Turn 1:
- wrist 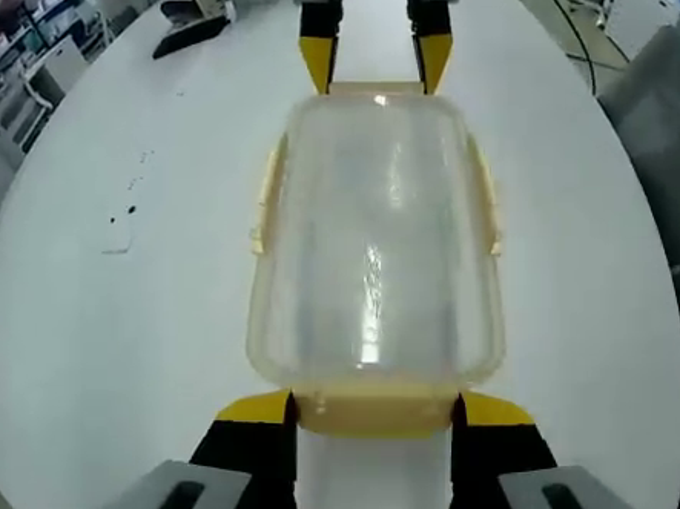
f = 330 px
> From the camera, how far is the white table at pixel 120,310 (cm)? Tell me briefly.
27.4 centimeters, roughly.
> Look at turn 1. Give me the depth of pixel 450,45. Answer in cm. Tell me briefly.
Roughly 15.8 centimeters from the viewpoint.
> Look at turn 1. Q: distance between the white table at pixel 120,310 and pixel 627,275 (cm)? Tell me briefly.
48.7 centimeters or so.
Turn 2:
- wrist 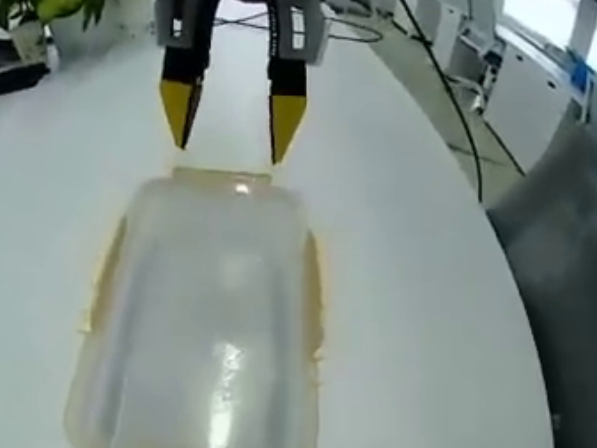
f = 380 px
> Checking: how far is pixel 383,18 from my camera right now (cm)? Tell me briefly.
Roughly 457.2 centimeters from the viewpoint.
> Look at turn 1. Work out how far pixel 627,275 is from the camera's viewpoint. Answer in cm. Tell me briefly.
Depth: 20.6 centimeters.
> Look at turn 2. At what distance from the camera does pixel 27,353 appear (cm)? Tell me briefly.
Roughly 18.9 centimeters from the viewpoint.
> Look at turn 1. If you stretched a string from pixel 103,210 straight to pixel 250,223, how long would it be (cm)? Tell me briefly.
~23.9 centimeters
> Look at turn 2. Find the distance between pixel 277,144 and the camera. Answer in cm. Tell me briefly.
Approximately 22.9 centimeters.
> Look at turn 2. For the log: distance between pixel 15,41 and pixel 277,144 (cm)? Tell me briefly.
Around 64.5 centimeters.
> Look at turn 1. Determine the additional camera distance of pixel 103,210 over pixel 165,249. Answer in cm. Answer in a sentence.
That's about 4.7 centimeters.
